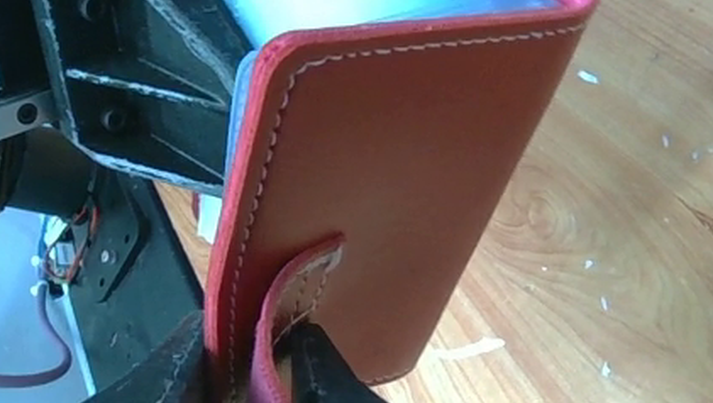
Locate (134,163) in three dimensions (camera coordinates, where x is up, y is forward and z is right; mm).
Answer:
(10, 182, -57)

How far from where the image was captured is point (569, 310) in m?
0.250

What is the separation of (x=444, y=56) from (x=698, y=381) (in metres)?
0.157

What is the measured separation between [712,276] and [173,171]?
0.158 meters

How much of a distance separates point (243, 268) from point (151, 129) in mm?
87

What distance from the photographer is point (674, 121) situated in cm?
23.9

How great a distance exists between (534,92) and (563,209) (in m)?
0.146

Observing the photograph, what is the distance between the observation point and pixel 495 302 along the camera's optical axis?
271 mm

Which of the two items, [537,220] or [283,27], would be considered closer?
[283,27]

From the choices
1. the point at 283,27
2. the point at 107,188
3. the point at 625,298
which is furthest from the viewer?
the point at 107,188

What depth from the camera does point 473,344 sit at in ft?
0.896

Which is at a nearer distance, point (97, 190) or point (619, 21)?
point (619, 21)

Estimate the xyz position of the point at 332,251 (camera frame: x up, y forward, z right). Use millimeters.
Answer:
(-9, 126, -4)

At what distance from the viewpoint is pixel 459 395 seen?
272mm

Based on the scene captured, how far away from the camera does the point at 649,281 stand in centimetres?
23.4

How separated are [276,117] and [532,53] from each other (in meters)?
0.042

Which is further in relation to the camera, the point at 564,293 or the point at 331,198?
the point at 564,293

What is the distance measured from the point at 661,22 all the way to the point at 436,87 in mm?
168

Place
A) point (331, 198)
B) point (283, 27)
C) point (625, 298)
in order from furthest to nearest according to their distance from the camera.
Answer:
point (625, 298)
point (283, 27)
point (331, 198)

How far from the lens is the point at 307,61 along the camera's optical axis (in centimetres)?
9.9

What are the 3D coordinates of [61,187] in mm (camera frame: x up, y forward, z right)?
(10, 494, -208)

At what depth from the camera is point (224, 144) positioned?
0.172m

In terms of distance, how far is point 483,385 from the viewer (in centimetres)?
26.6
